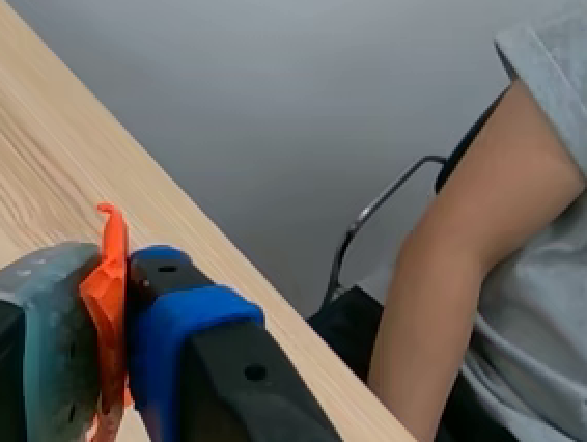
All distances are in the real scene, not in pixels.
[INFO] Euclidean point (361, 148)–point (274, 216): 6.4 inches.
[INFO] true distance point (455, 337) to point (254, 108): 16.9 inches.
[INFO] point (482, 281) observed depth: 29.5 inches.
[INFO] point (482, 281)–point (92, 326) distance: 26.0 inches.
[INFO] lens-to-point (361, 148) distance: 42.3 inches.
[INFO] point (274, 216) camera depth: 45.3 inches.
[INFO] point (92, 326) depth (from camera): 4.7 inches.
